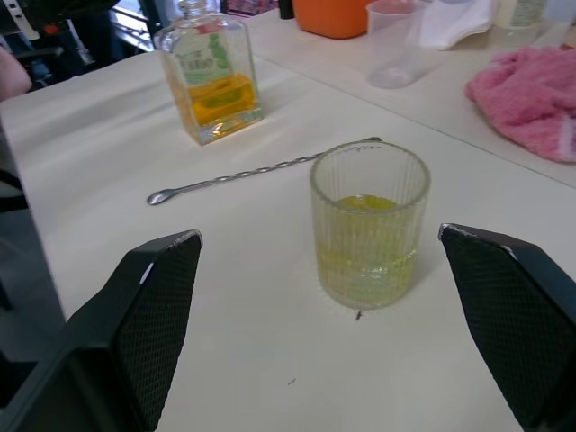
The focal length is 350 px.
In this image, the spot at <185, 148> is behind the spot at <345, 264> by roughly 199 millimetres.
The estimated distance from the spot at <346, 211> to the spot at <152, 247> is 122 millimetres.
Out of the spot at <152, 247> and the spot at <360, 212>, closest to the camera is the spot at <152, 247>.
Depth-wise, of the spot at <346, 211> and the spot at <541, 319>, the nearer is the spot at <541, 319>.
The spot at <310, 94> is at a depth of 477 millimetres.
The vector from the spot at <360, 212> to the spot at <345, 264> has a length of 45 millimetres.
